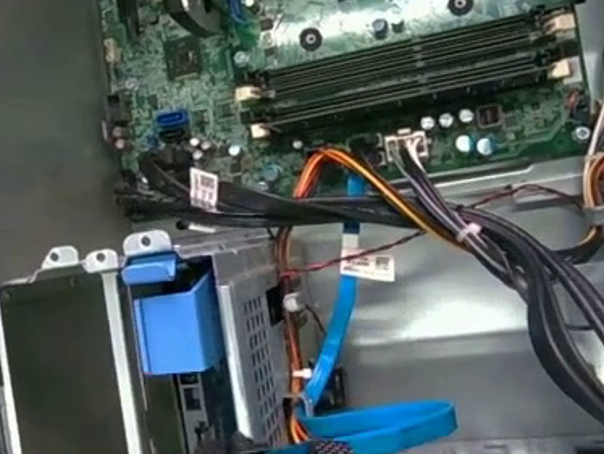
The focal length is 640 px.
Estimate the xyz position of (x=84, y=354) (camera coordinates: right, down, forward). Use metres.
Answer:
(-0.106, 0.062, 0.303)

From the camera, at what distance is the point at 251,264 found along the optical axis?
0.845ft

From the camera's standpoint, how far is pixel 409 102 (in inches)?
12.39

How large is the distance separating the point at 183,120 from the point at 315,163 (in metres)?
0.09

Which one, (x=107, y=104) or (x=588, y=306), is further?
(x=107, y=104)

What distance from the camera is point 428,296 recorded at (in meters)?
0.35

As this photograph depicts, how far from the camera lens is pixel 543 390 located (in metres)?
0.34

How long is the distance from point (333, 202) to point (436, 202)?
44mm

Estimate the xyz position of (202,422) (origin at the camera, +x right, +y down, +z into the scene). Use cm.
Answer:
(-3.4, 6.6, 21.5)

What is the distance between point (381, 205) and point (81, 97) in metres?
0.17

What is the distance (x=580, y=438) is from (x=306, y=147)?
203mm

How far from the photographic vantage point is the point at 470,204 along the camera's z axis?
333mm

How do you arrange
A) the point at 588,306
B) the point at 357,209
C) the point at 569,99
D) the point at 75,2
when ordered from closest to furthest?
the point at 588,306 → the point at 357,209 → the point at 569,99 → the point at 75,2

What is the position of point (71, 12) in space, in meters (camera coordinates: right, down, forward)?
(-0.125, -0.117, 0.336)

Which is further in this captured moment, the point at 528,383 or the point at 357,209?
the point at 528,383

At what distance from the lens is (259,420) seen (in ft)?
0.76

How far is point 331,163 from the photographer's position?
0.32 meters

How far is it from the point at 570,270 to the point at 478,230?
3.8 centimetres

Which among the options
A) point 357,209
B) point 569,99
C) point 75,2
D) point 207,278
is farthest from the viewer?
point 75,2

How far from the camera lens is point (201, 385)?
21.4 centimetres

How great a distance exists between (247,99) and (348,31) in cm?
6.3

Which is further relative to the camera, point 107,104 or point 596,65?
point 107,104

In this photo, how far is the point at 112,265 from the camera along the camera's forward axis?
8.40 inches
